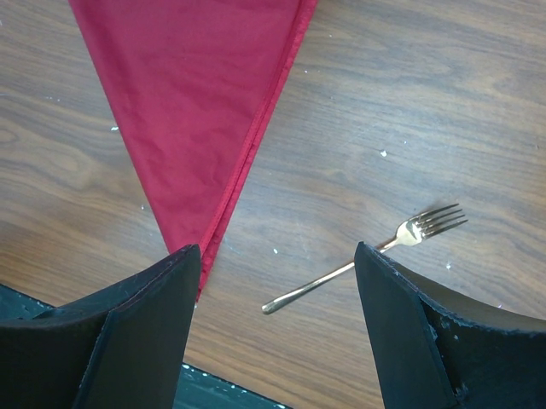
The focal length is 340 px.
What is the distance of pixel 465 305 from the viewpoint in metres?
0.079

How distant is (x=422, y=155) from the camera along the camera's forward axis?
0.997 feet

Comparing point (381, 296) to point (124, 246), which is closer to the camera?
point (381, 296)

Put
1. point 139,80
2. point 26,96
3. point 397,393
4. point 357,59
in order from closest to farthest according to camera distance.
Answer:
1. point 397,393
2. point 357,59
3. point 139,80
4. point 26,96

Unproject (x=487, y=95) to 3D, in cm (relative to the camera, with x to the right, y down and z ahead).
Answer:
(18.0, -10.0, 28.8)

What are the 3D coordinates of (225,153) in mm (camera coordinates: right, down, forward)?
(-54, -56, 335)

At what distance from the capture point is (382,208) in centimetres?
31.7

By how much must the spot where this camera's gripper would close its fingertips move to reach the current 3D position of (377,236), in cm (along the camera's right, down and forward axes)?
(9.5, 0.8, 17.2)

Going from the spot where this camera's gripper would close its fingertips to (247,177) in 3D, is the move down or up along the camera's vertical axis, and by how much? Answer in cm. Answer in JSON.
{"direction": "up", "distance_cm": 5.0}

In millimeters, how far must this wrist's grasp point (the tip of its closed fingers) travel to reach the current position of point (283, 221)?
187

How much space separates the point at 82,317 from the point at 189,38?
32.4 centimetres

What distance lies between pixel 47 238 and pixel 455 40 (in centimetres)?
47.2

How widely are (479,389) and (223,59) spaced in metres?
0.331

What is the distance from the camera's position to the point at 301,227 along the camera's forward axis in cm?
33.3

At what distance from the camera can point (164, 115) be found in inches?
13.42

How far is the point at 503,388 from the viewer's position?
0.055 m

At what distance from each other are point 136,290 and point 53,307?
0.400m

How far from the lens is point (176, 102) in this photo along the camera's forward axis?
0.337 m

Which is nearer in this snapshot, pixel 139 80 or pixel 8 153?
pixel 139 80

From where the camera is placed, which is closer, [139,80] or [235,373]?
[139,80]

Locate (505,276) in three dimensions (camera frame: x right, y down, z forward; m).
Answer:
(0.208, 0.061, 0.306)

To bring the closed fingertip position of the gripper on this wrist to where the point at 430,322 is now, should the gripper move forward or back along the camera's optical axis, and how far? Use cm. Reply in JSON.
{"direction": "back", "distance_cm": 7.4}

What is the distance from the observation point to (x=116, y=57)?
34.0 centimetres

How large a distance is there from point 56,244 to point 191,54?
0.267 m

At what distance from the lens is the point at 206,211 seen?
347 millimetres

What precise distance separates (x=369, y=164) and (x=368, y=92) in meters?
0.066

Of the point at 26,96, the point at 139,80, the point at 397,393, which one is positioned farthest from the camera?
the point at 26,96
